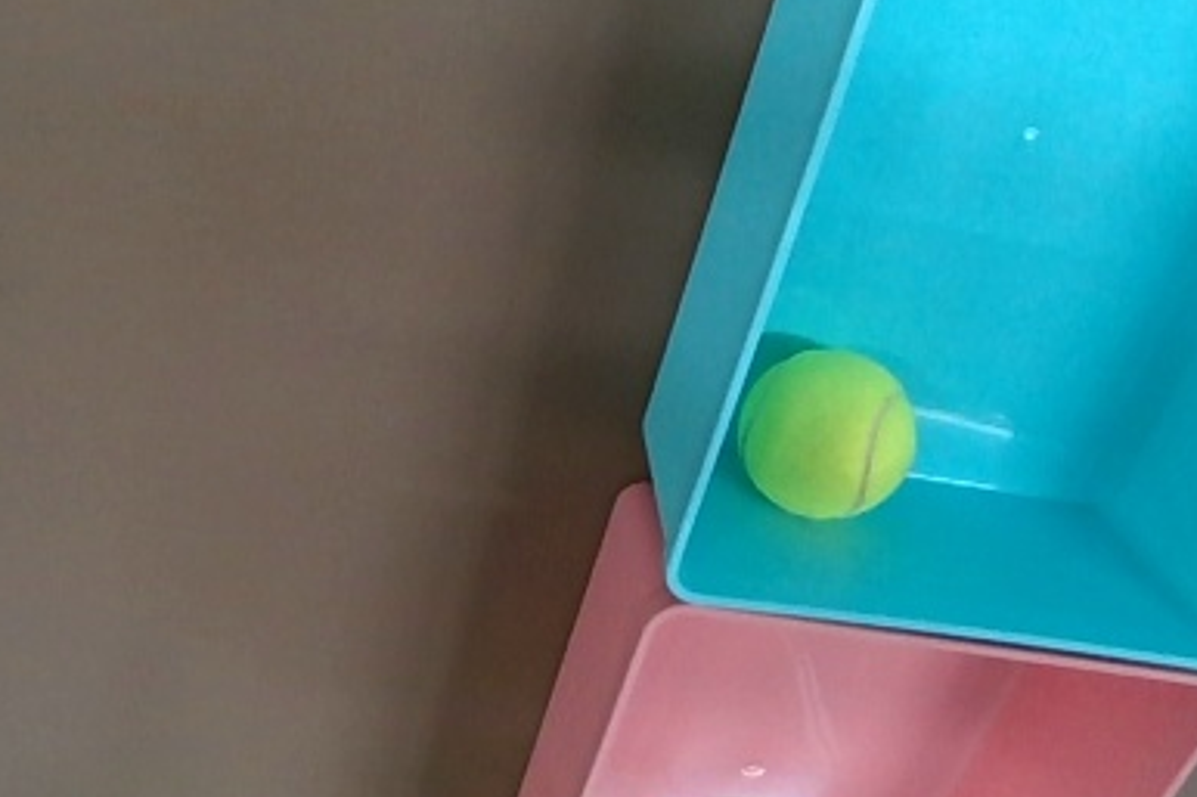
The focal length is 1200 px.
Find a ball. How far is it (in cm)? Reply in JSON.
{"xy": [826, 438], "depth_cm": 44.4}
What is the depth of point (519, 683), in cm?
56.5
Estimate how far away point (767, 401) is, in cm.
45.9
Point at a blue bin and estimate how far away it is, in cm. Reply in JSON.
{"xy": [1099, 153], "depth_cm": 44.5}
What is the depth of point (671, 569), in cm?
41.7
